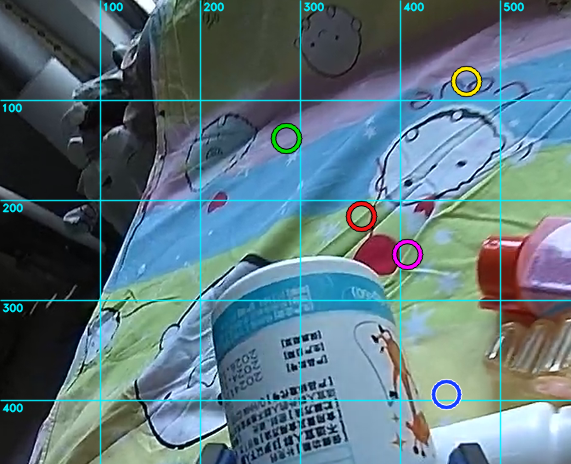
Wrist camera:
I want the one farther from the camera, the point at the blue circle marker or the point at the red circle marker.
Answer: the point at the red circle marker
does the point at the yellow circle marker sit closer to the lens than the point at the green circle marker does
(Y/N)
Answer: Y
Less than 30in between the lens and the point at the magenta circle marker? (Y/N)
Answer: Y
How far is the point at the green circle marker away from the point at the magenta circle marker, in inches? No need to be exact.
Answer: 10in
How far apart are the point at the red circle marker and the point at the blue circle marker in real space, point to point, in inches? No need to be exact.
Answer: 6in
